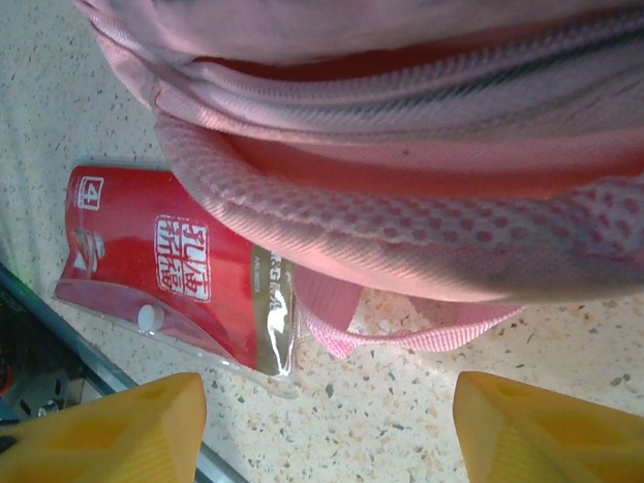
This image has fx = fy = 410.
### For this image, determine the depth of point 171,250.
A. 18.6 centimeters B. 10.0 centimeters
A

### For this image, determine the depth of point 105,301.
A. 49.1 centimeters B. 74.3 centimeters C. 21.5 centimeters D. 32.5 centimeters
C

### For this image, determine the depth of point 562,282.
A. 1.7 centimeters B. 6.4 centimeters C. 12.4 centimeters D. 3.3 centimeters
B

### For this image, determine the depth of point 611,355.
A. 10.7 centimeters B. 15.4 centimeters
A

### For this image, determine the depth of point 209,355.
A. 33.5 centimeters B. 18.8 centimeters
B

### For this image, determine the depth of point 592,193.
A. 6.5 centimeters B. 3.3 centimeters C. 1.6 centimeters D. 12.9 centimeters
A

